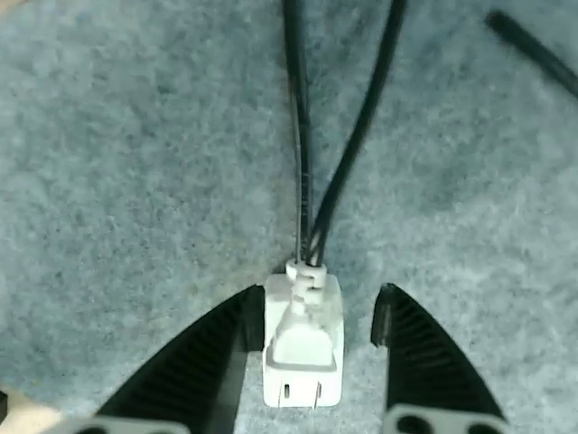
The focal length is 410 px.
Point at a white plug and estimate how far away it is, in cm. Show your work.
Pixel: (303, 305)
Endpoints: (303, 263), (303, 406)
Size in the image = 406 − 263 = 143 px
True size ≈ 5.3 cm
Distance from the camera = focal length × true size ÷ size in the image = 410 × 5.3 ÷ 143 = 15.2 cm
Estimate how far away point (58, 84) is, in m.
0.12
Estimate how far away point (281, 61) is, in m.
0.13
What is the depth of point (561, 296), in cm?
16.6
